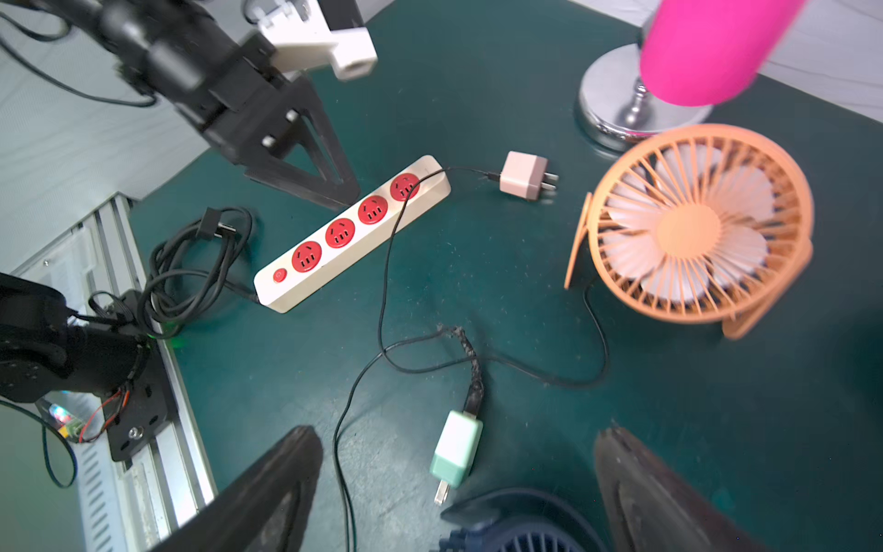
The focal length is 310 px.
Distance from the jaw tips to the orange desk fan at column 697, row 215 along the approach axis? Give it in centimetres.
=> About 15.6 centimetres along the axis.
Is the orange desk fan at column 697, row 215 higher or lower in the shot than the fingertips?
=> In the shot, the orange desk fan at column 697, row 215 appears higher than the fingertips.
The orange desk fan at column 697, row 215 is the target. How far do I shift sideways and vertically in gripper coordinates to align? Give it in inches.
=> To line the gripper up with the orange desk fan at column 697, row 215 in its own frame, it should move 7.0 inches to the right and 0.8 inches up.
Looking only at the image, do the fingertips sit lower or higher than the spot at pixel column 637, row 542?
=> In the image, the fingertips appear higher than the spot at pixel column 637, row 542.
